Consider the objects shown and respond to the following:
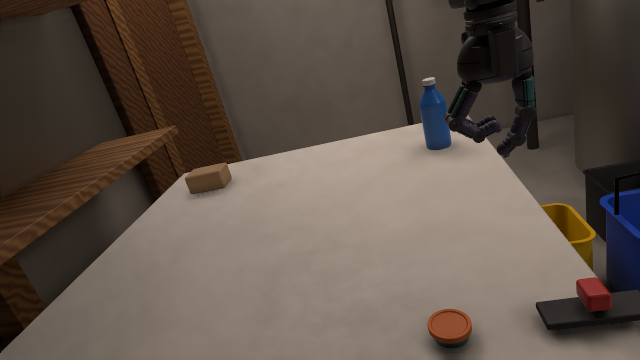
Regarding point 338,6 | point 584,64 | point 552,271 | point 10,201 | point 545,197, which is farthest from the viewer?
point 338,6

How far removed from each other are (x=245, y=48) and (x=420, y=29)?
55.76 inches

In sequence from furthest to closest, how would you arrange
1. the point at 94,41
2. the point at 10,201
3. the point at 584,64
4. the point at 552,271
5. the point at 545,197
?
the point at 545,197
the point at 584,64
the point at 94,41
the point at 10,201
the point at 552,271

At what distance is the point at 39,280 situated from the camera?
62.43 inches

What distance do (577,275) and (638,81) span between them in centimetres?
176.6

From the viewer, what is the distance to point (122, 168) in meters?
1.466

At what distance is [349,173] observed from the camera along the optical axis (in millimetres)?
1361

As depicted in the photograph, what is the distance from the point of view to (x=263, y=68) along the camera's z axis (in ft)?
11.779

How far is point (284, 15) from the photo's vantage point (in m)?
3.404

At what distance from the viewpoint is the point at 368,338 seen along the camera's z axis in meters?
0.691

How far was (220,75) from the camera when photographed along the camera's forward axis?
11.986ft

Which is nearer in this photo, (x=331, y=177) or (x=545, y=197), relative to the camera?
(x=331, y=177)

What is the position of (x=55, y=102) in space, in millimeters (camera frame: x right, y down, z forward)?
(-1070, -314, 1733)

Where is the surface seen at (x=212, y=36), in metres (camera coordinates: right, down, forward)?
(-0.886, -1.183, 3.530)

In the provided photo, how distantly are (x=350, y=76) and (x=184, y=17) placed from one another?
4.427 feet

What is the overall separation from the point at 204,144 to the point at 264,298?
2.162 m

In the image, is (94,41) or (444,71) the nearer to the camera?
(94,41)

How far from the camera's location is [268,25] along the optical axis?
3.448m

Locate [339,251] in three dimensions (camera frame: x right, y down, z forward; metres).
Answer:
(0.043, 0.159, 0.953)

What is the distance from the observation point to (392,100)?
3582 mm

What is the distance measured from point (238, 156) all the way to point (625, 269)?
2588mm

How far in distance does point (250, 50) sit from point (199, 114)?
3.101ft
